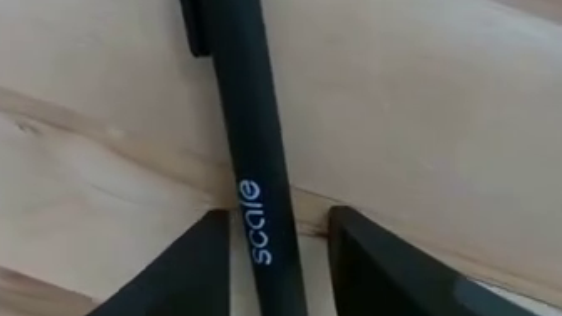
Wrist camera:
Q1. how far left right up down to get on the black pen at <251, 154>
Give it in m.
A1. Left by 0.01 metres, up by 0.02 metres

